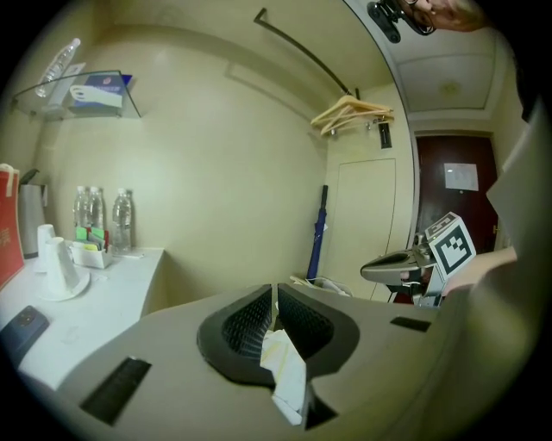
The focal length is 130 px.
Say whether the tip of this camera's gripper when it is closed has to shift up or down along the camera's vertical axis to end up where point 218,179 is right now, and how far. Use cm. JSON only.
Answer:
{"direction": "up", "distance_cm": 21.2}

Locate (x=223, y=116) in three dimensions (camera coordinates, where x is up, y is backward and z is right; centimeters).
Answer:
(44.2, -46.0, -21.7)

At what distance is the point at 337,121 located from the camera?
2.056 feet

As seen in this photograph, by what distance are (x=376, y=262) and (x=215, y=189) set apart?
0.554m

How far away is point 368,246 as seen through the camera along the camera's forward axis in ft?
2.141

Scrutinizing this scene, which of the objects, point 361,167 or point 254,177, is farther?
point 361,167

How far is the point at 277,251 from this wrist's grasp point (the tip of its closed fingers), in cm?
62.8

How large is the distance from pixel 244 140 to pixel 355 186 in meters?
0.690

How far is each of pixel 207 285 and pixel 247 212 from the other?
0.386 meters

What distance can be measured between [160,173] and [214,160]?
0.689 ft

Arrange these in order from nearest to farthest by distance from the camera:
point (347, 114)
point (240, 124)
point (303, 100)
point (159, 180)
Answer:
point (159, 180)
point (240, 124)
point (347, 114)
point (303, 100)

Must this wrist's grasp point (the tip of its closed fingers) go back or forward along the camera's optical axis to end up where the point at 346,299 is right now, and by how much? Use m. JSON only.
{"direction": "back", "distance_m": 0.040}

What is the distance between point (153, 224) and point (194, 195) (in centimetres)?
19.0

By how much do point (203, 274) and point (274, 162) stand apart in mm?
630

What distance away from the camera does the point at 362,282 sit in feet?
2.143

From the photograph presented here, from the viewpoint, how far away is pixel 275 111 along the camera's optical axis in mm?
595

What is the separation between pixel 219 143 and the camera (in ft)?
1.553

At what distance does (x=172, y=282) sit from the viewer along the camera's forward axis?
431mm

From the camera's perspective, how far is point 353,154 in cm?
73.1

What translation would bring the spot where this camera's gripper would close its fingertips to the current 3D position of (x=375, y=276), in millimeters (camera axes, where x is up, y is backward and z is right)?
(-42, -63, 160)

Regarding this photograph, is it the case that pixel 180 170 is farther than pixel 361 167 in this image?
No

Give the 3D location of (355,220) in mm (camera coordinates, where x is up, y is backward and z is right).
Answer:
(-15, -725, 502)

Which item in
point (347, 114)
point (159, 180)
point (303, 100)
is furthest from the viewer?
point (303, 100)

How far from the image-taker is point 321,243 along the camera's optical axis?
0.844 metres

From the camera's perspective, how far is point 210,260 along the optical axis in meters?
0.519

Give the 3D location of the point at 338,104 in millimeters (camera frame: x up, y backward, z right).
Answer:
(650, -556, 367)

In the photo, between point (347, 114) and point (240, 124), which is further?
point (347, 114)
